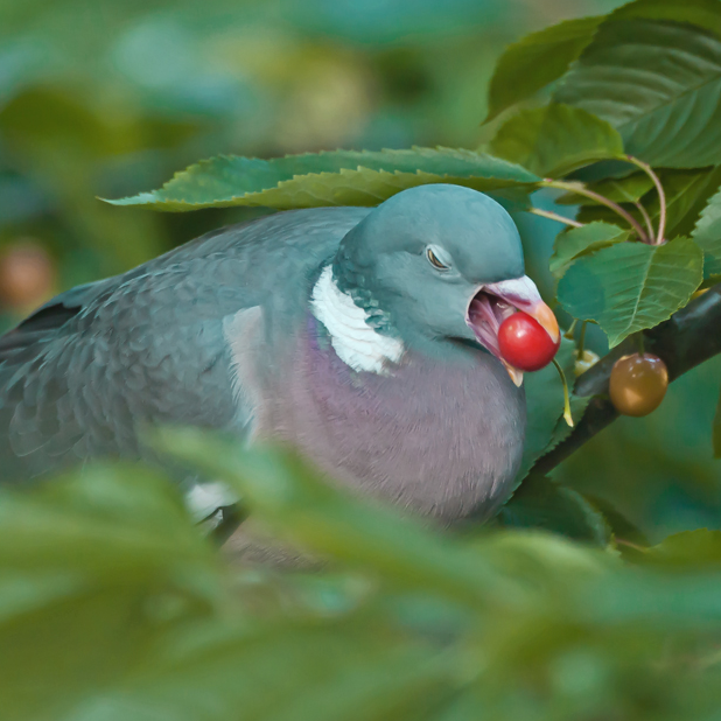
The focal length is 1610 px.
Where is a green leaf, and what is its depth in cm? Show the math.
Position in the image: (327, 180)
Edges: (110, 201), (537, 176)
Apparent span = sqrt((537 - 110)^2 + (201 - 176)^2) = 428 px
Physical span: about 15.6 cm
Distance = focal length * physical span / apparent span = 1610 * 15.6 / 428 = 58.7 cm
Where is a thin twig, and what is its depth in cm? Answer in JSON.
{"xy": [715, 323], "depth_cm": 60.4}
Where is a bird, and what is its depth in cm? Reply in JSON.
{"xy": [261, 359], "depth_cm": 62.4}
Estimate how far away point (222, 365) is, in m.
0.627
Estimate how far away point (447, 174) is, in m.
0.582
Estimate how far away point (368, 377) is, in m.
0.613
